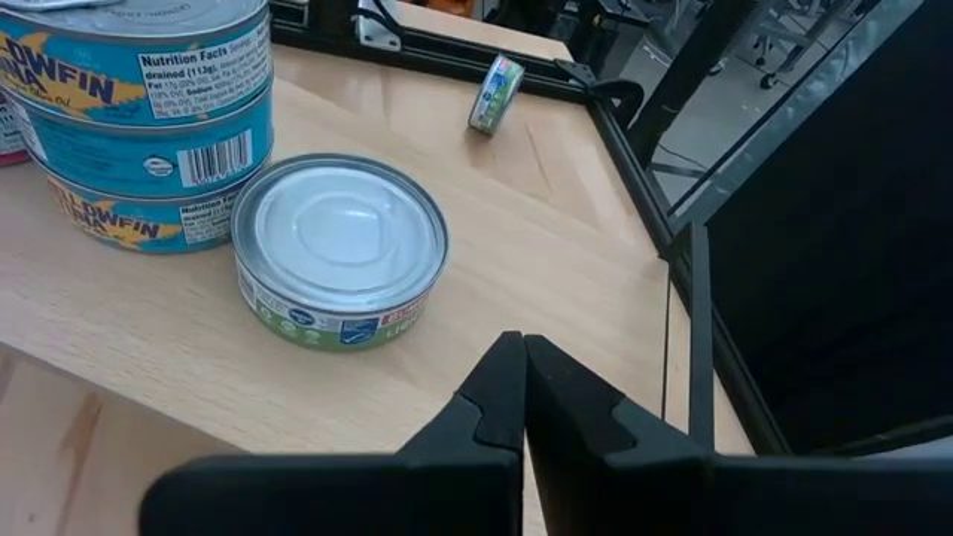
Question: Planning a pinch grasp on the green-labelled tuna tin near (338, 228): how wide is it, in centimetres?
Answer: It's about 8 centimetres across.

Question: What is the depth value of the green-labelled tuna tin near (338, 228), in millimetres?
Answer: Estimated at 194 millimetres.

